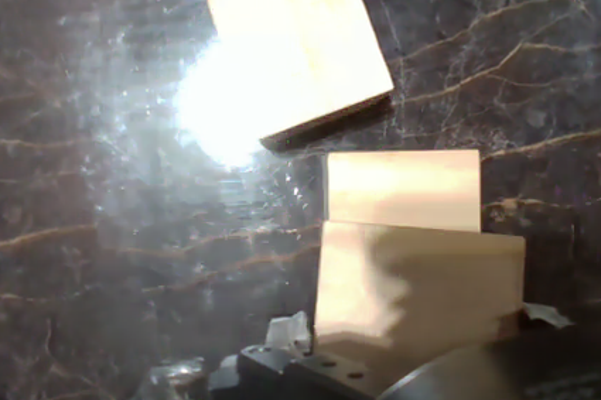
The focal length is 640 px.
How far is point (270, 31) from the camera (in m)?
0.25
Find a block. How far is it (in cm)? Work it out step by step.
Location: (290, 17)
Edge pixels: (240, 68), (369, 21)
Apparent span = sqrt((369 - 240)^2 + (68 - 21)^2) = 137 px
True span ≈ 5.4 cm
Depth = focal length * true span / apparent span = 640 * 5.4 / 137 = 25.2 cm
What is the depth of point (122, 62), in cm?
31.1
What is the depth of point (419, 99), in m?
0.31
